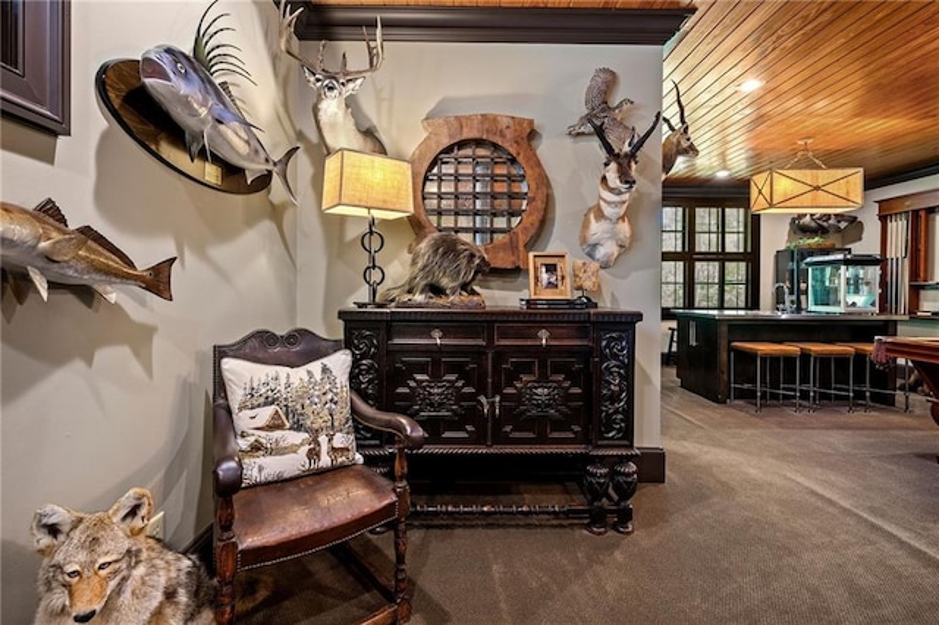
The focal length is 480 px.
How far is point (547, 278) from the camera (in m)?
2.539
